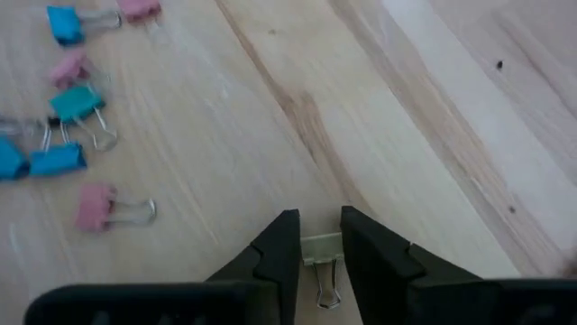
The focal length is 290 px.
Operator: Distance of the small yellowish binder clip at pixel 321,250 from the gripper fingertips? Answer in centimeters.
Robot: 1.3 cm
